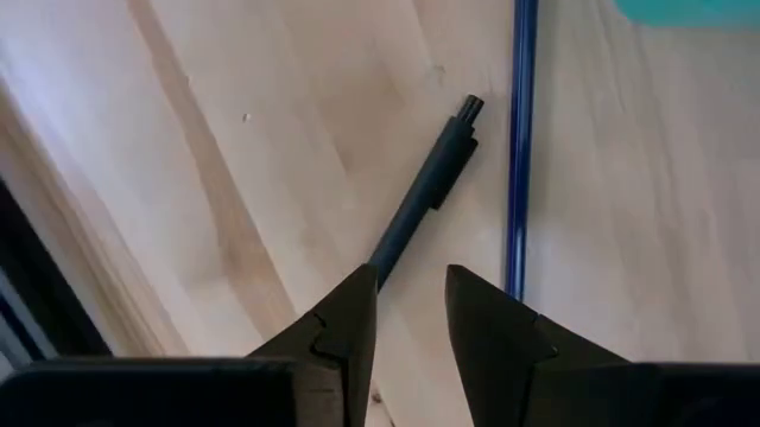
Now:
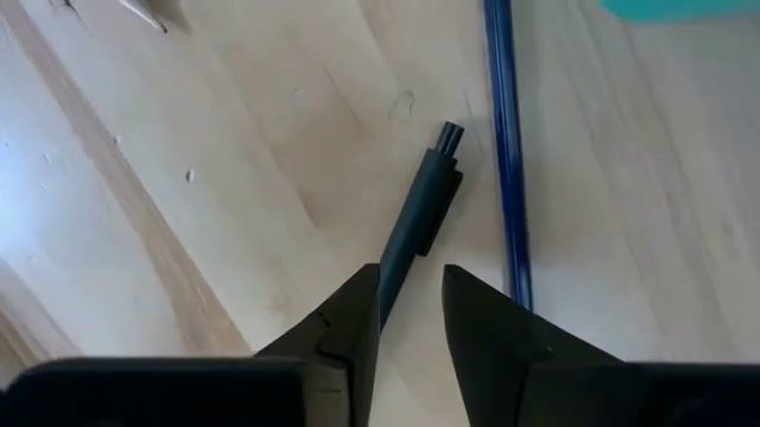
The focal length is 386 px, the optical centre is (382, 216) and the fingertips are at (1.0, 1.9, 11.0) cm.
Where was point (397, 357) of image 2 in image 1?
[401, 301]
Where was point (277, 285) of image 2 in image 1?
[307, 221]
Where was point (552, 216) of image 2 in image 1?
[551, 189]
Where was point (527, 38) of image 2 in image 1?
[549, 31]
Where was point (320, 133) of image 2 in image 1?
[360, 94]
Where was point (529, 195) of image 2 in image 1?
[533, 167]
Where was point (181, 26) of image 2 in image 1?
out of view
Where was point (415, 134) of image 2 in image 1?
[441, 102]
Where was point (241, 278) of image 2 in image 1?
[278, 211]
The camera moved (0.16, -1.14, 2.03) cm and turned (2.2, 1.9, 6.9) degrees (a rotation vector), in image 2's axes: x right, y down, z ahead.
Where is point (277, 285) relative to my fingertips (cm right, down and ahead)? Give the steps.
Same point in image 1: (307, 221)
Lens distortion: small
Corrected for the turn = (307, 221) rotated by (-2.2, -1.9, -6.9) degrees = (296, 246)
Disparity in y = 246 - 285 = -39 px
Pixels from centre = 246 - 216 = 30 px
Depth = (focal length * move down - pixels from centre * move ahead) / disparity = (386 * (-1.14) - 30 * 2.03) / (-39) = (-440.04 - 60.9) / (-39) = -500.94 / (-39) = 12.8 cm
Right of the camera = (x - centre x) * depth / focal length = (277 - 382) * 12.8 / 386 = -3.5 cm
Down from the camera = (y - centre y) * depth / focal length = (285 - 216) * 12.8 / 386 = 2.3 cm
Offset = (right, down, depth) - fingertips = (-3.5, 2.3, 12.8) - (1.0, 1.9, 11.0) = (-4.5, 0.4, 1.8) cm
Between the fingers? no
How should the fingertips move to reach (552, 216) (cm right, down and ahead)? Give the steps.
Same point in image 1: (551, 189)
Lens distortion: small
Corrected for the turn = (551, 189) rotated by (-2.2, -1.9, -6.9) degrees = (532, 185)
Disparity in y = 185 - 216 = -31 px
Pixels from centre = 185 - 216 = -31 px
Depth = (focal length * move down - pixels from centre * move ahead) / disparity = (386 * (-1.14) - (-31) * 2.03) / (-31) = (-440.04 - (-62.93)) / (-31) = -377.11 / (-31) = 12.2 cm
Right of the camera = (x - centre x) * depth / focal length = (552 - 382) * 12.2 / 386 = 5.4 cm
Down from the camera = (y - centre y) * depth / focal length = (216 - 216) * 12.2 / 386 = 0.0 cm
Offset = (right, down, depth) - fingertips = (5.4, 0.0, 12.2) - (1.0, 1.9, 11.0) = (4.4, -1.9, 1.2) cm
Between the fingers? no
